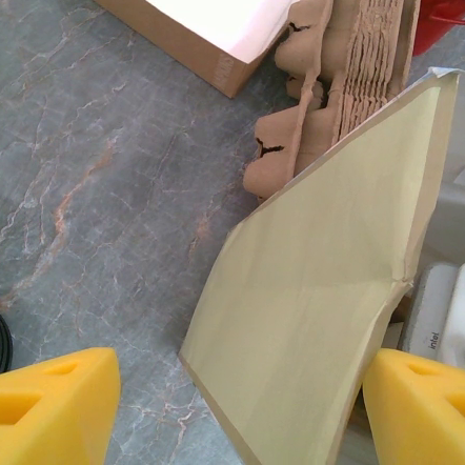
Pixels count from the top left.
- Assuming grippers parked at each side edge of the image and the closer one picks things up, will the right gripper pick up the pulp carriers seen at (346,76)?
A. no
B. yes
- B
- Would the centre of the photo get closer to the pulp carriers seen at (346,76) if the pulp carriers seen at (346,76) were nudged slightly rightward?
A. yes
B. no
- B
